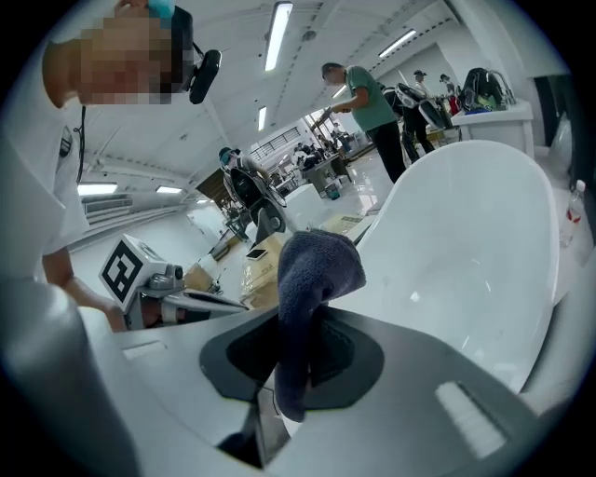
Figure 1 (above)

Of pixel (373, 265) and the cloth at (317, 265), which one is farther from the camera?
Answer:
pixel (373, 265)
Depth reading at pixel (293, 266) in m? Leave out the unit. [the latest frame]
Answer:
0.09
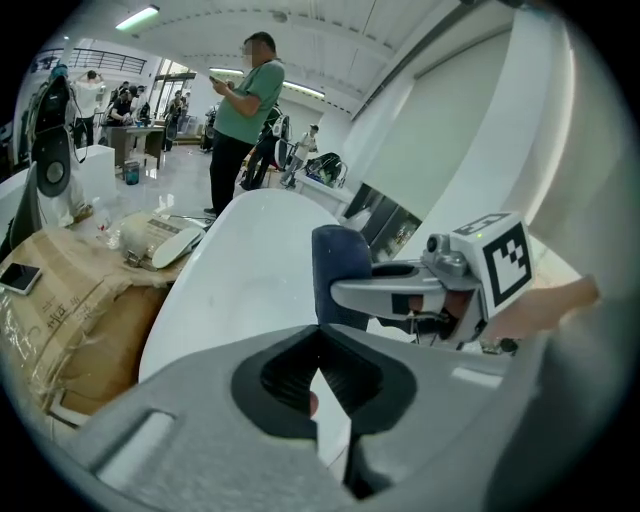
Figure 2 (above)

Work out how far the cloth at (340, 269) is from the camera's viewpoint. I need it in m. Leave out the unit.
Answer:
0.15
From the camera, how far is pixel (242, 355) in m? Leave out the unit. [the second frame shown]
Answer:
0.06
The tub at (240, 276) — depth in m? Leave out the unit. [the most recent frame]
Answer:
0.87
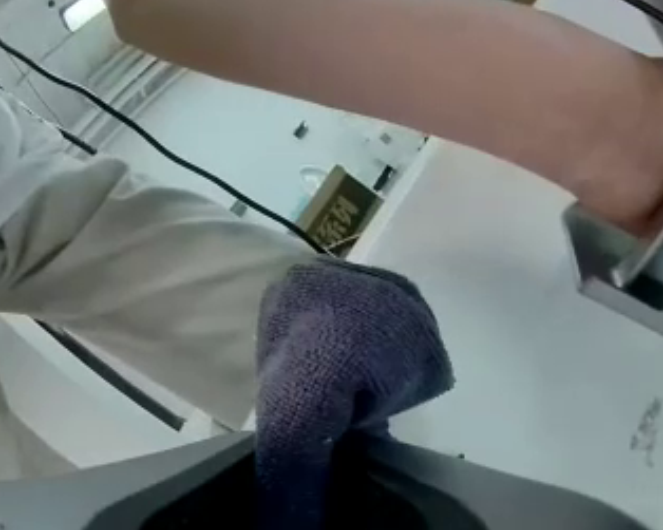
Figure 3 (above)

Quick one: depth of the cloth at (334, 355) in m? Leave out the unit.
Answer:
0.08
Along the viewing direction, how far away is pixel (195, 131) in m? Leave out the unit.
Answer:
3.12
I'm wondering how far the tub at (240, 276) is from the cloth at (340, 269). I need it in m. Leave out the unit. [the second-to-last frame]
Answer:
0.89
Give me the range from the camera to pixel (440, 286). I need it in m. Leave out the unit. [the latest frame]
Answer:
0.16
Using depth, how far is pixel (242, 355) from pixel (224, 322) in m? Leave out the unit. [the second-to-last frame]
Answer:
0.82
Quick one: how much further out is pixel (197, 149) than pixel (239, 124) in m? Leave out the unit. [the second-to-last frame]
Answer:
2.40
